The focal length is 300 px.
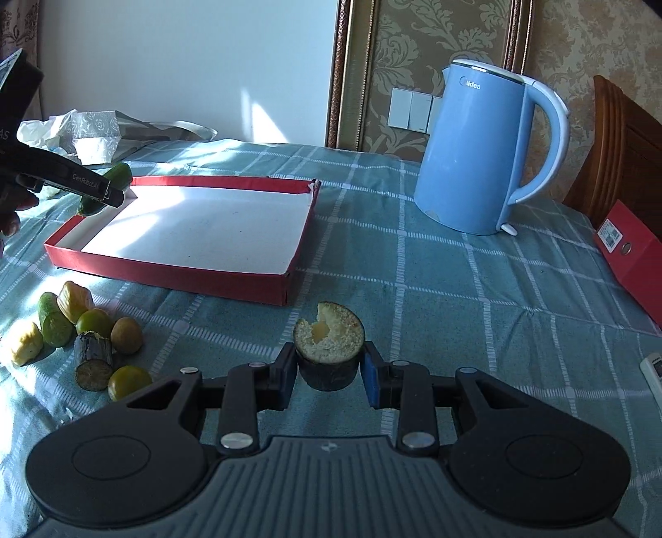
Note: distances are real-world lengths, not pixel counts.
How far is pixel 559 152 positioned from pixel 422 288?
24.6cm

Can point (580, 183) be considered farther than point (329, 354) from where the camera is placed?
Yes

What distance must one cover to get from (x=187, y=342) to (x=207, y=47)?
2.571 feet

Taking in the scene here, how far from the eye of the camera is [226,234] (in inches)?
13.51

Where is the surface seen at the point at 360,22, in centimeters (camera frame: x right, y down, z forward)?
(6.7, -51.6, 47.4)

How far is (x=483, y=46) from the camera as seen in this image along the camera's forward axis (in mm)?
458

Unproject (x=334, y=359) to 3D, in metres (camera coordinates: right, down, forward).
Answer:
(0.003, 0.034, 0.125)

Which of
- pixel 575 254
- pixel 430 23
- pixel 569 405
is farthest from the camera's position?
pixel 430 23

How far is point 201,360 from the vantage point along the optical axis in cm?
22.1

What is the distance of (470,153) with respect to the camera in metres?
0.35

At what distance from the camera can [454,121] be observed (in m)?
0.35

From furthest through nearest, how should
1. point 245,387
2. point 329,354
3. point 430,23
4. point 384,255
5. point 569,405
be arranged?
point 430,23 → point 384,255 → point 569,405 → point 329,354 → point 245,387

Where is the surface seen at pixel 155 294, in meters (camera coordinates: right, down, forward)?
(-0.166, 0.018, 0.267)

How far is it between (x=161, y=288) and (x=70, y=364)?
0.12 meters

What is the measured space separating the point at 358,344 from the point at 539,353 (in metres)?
0.23

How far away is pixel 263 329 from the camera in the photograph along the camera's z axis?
25.1cm

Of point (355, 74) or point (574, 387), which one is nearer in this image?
point (574, 387)

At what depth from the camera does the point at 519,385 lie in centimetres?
21.7

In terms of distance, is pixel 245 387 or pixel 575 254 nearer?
pixel 245 387

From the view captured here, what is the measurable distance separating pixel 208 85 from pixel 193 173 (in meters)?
0.41

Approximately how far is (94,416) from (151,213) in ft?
1.27

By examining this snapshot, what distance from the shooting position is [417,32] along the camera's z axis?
474mm

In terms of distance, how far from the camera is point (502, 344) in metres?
0.25
